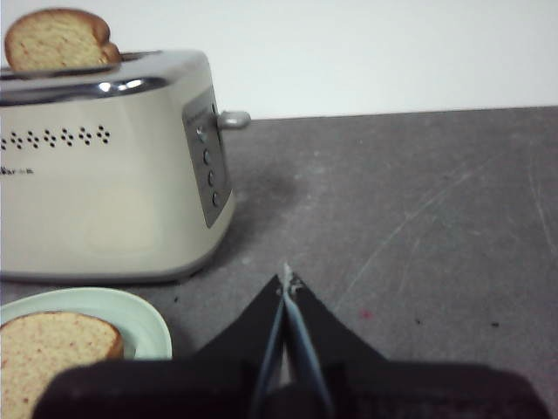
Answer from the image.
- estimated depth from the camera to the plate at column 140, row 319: 29.8 centimeters
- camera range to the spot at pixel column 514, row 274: 32.4 centimeters
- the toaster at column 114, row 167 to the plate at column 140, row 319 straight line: 11.5 centimeters
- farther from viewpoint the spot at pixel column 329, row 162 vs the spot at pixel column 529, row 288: the spot at pixel column 329, row 162
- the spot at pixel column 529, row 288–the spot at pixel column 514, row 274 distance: 1.8 centimeters
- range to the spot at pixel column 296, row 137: 66.4 centimeters
